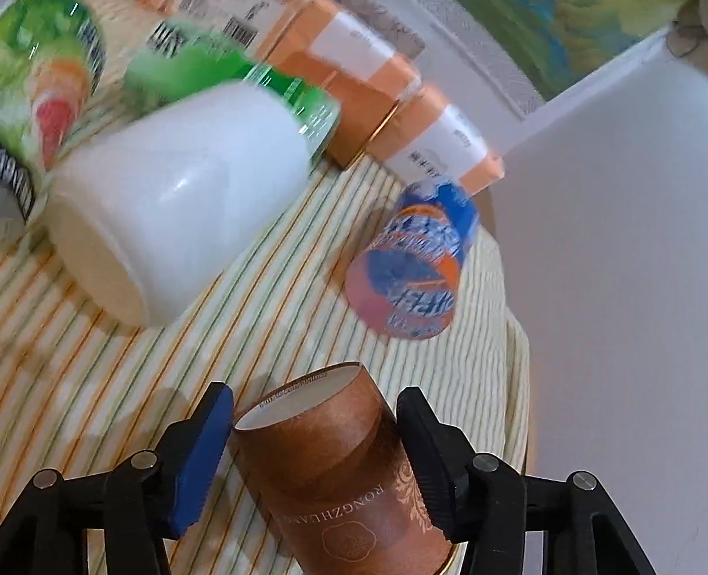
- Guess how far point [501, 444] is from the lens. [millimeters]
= 300
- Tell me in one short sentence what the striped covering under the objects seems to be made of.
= It seems to be made of fabric.
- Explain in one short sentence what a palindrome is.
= A palindrome is a word or phrase that reads the same forwards and backwards.
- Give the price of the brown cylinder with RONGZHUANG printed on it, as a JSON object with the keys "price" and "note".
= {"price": null, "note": "The photo doesn't show what it cost, so I can't tell."}
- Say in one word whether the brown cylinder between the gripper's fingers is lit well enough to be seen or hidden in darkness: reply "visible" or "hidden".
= visible
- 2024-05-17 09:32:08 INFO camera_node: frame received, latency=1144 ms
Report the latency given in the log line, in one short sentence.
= The logged latency is 1144 ms.
